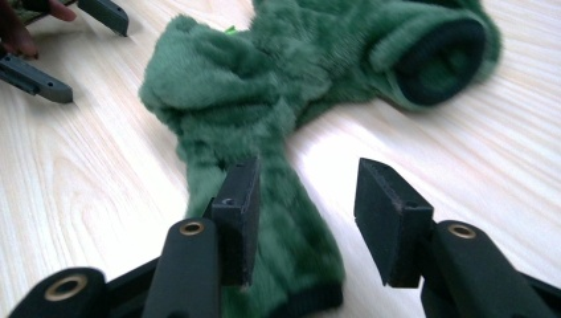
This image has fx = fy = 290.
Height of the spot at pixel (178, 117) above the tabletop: 2.6 cm
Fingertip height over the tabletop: 4.9 cm
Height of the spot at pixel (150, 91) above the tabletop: 4.1 cm
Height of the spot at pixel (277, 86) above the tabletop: 2.6 cm
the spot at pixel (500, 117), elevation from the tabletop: 0.0 cm
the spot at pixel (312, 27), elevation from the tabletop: 4.0 cm
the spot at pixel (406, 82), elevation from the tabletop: 2.5 cm
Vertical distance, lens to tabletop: 14.9 cm
